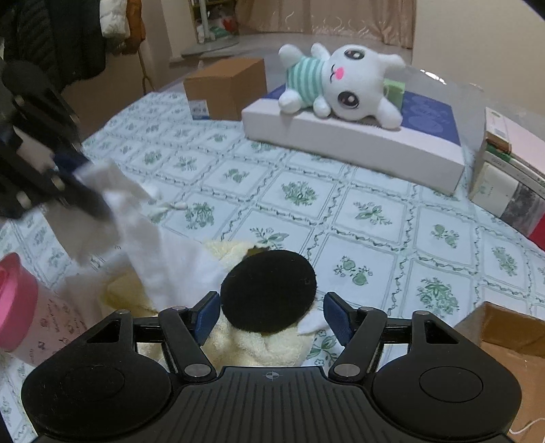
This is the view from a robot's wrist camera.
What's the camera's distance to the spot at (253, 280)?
20 cm

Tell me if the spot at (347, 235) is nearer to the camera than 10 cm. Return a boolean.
False

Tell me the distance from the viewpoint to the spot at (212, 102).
46 cm

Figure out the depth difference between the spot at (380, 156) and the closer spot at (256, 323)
13 cm

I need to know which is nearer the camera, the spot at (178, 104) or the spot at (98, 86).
The spot at (178, 104)

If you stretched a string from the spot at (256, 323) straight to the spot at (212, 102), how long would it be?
45 cm

